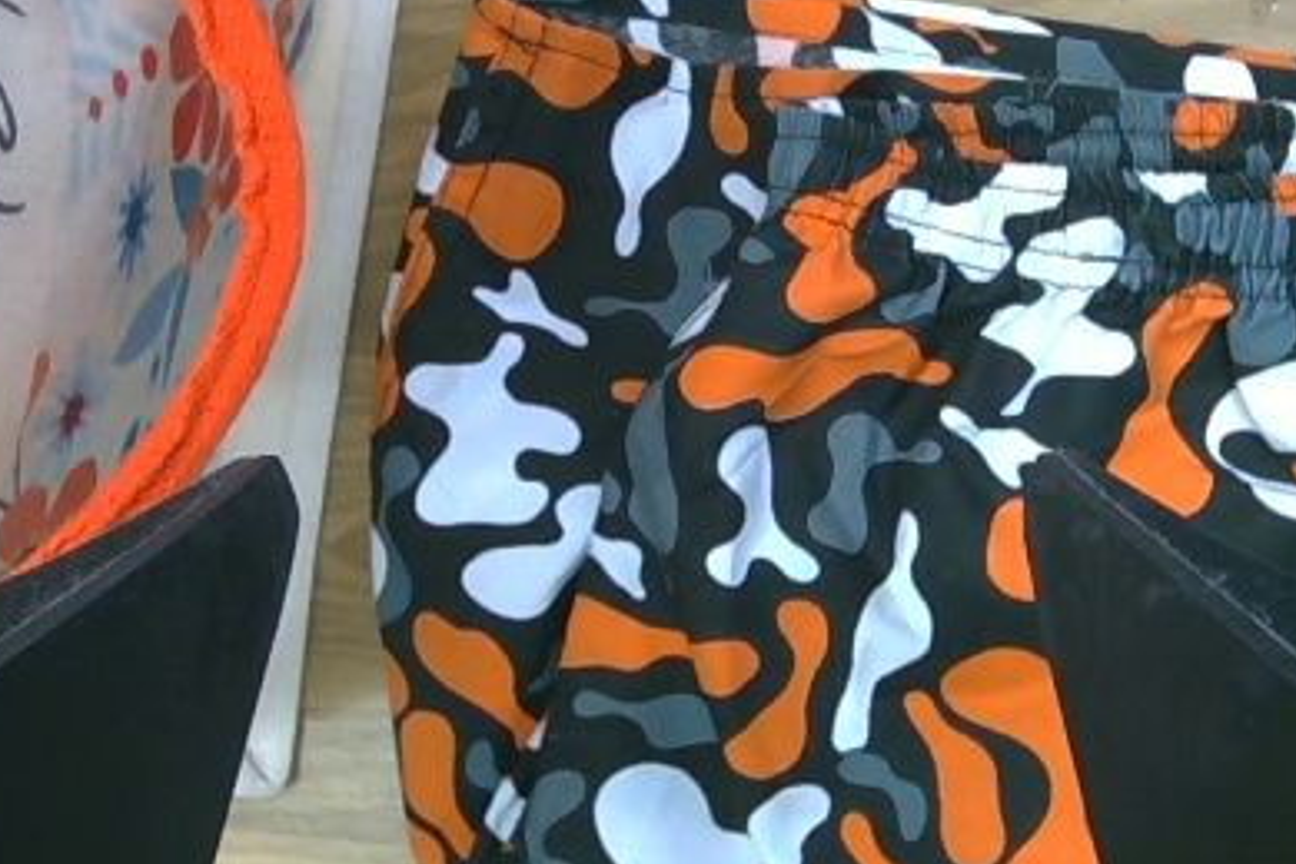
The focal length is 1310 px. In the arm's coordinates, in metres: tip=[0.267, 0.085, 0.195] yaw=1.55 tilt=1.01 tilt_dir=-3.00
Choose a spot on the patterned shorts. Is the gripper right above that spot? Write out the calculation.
Patterned shorts: pixel (772, 267)
Where the gripper would land: (843, 477)
Error right in the picture ~ -0.013 m
Error up in the picture ~ 0.047 m
Picture right, in the arm's axes = (cos(yaw), sin(yaw)) = (cos(1.55), sin(1.55)) = (0.021, 1.000)
Picture up, in the arm's axes = (-sin(yaw), cos(yaw)) = (-1.000, 0.021)
Move = error right * picture right + error up * picture up = -0.013 * (0.021, 1.000) + 0.047 * (-1.000, 0.021) = (-0.047, -0.012) m
New position = tip + move = (0.267, 0.085) + (-0.047, -0.012) = (0.220, 0.073) m
Distance to move = sqrt((-0.047)**2 + (-0.012)**2) = 0.049 m
Lined up (within 0.02 m)? 0.049 >= 0.02, so no
